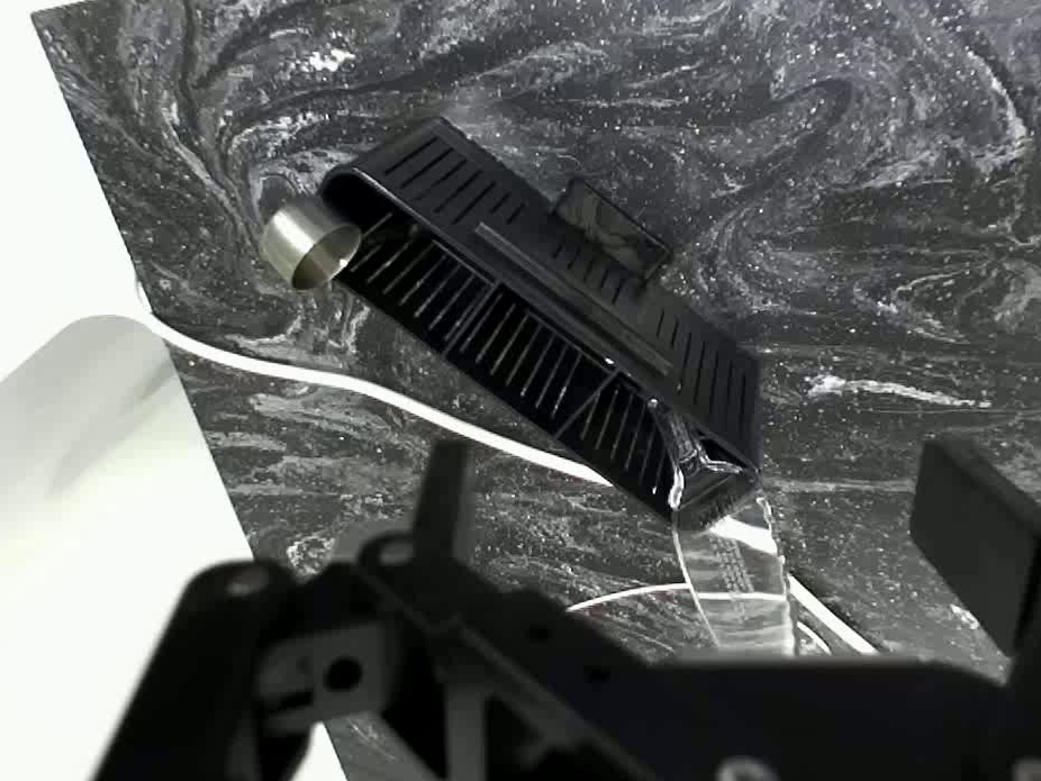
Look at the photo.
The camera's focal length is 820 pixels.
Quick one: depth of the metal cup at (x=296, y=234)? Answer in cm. 38.6
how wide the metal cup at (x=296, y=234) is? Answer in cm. 4.0
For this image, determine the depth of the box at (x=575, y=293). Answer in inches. 16.6
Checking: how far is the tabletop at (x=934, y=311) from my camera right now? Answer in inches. 18.5
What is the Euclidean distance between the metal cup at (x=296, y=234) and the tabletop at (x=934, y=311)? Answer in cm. 35.1
